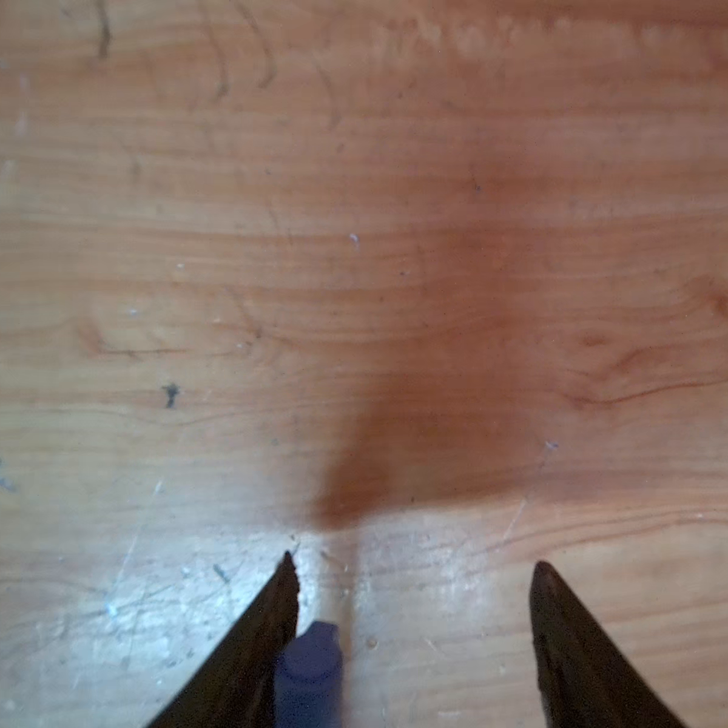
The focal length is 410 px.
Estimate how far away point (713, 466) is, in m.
0.116
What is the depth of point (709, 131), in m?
0.102
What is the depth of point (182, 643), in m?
0.112
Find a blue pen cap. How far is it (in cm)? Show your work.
Location: (308, 668)
Edges: (275, 674), (341, 674)
Size in pixels = 341 - 275 = 66 px
True size ≈ 1.2 cm
Depth = focal length · true size / size in pixels = 410 · 1.2 / 66 = 7.5 cm
